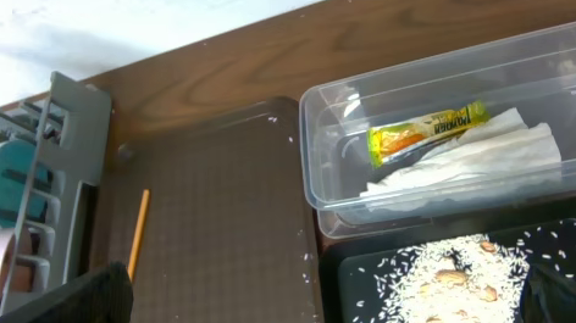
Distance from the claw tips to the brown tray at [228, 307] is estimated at 0.38 m.
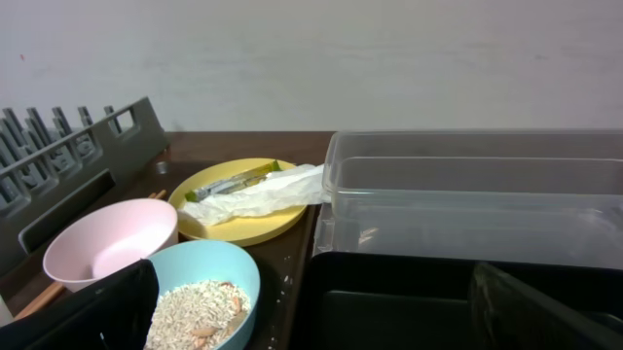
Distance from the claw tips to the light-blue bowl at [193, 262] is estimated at 0.23 m.
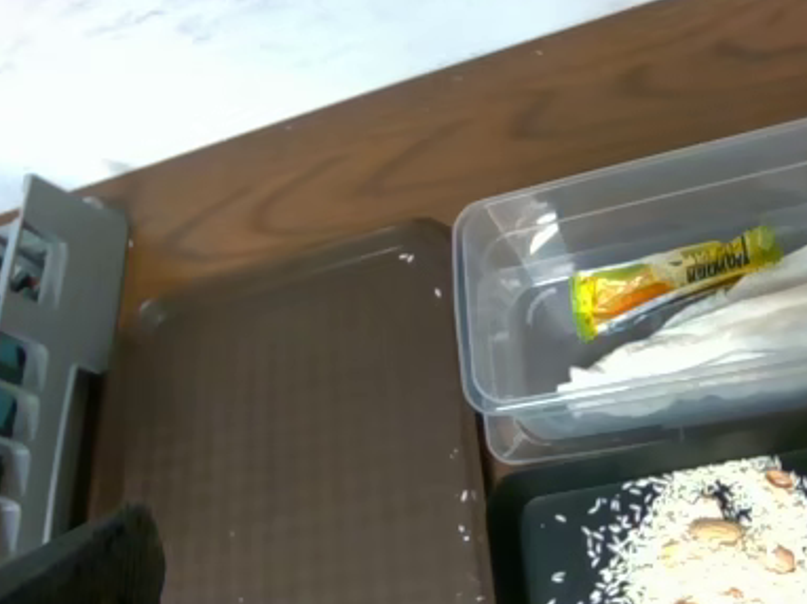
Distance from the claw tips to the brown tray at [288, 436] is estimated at 0.43 m.
